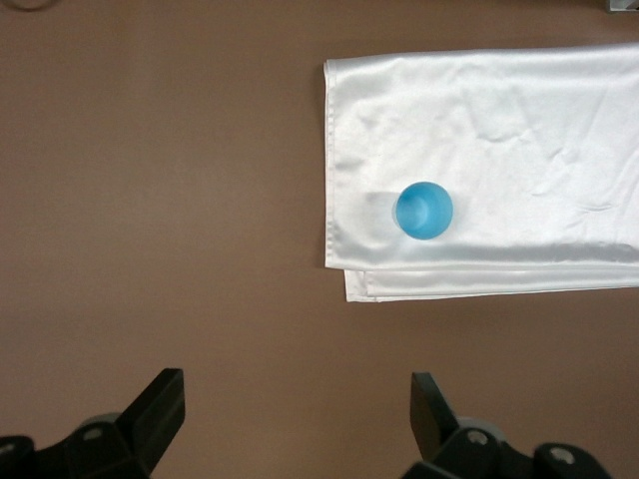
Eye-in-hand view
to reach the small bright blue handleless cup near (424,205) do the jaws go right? yes
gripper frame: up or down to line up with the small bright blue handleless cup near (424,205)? It's up in the gripper's frame.
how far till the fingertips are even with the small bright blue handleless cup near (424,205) Around 384 millimetres to go.
